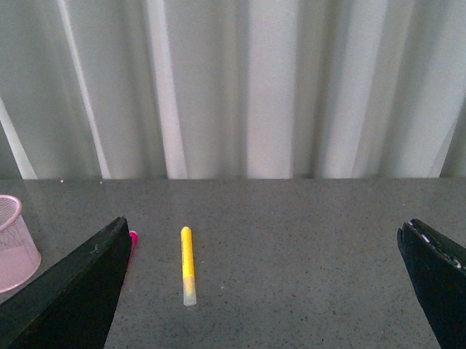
**Question:** how far the yellow pen located at (187, 257) from gripper fingers
(A) 38.6 cm
(B) 16.0 cm
(C) 24.9 cm
**Answer:** (A) 38.6 cm

